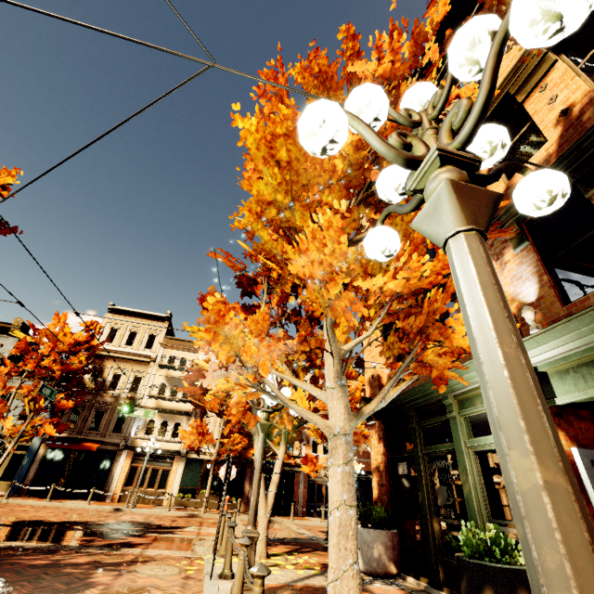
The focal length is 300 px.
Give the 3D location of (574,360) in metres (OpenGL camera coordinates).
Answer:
(4.10, -0.94, -4.38)

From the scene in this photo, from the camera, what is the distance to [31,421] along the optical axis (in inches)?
773

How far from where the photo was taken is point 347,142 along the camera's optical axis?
372cm

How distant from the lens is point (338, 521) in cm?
325

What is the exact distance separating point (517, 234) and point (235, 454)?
19665 mm

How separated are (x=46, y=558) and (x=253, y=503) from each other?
17.3 feet

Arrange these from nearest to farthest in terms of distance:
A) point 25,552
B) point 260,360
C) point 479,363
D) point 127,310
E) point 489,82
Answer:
point 479,363 < point 489,82 < point 260,360 < point 25,552 < point 127,310

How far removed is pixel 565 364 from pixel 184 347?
26.4m

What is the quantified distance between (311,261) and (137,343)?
2690cm

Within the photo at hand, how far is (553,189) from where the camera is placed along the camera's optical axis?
1.53 metres

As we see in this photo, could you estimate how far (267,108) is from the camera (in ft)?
16.8

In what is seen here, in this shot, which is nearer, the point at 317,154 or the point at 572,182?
the point at 317,154

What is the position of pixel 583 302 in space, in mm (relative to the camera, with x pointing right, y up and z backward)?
(4206, -75, -4363)

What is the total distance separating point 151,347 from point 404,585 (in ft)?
81.6

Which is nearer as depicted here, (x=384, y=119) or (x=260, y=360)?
(x=384, y=119)

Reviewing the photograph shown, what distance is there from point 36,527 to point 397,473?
38.6ft

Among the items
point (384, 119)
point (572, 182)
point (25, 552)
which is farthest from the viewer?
point (25, 552)

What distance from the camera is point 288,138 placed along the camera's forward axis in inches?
159

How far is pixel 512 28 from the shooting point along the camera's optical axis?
108 cm

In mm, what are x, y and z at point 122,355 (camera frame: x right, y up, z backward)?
(-14653, -4936, -24875)

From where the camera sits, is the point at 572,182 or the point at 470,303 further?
the point at 572,182

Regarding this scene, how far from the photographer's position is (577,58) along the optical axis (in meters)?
5.31

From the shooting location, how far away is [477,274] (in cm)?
107
